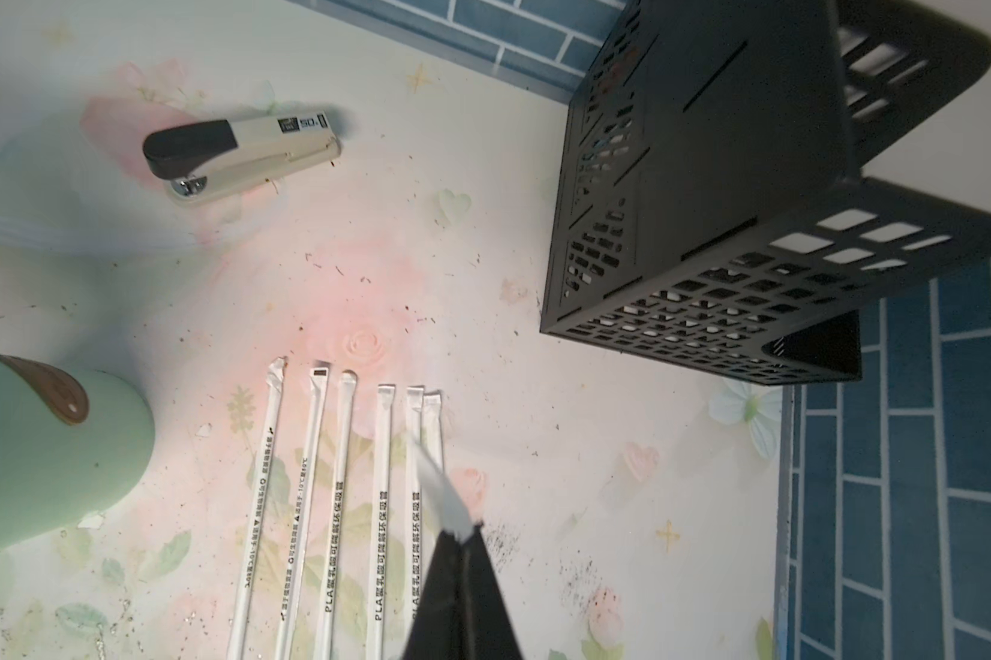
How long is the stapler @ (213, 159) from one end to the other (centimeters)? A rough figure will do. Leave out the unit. 15
